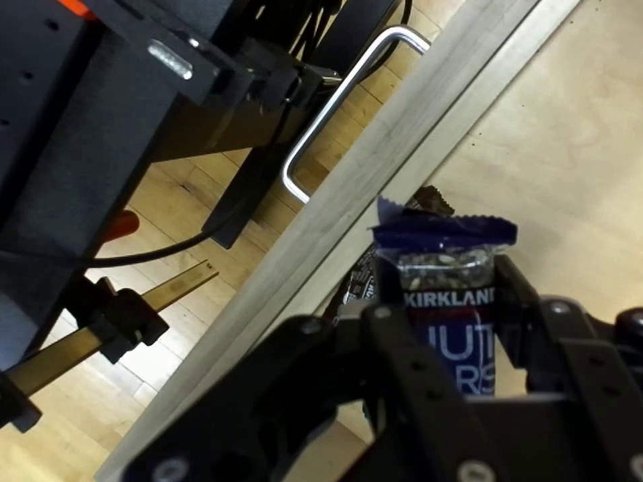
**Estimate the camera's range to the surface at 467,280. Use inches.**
about 6 in

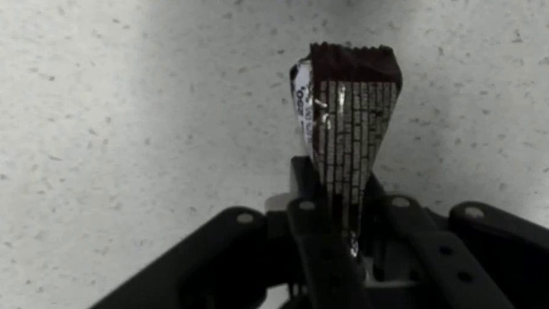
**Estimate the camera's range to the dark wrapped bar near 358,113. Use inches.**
about 5 in

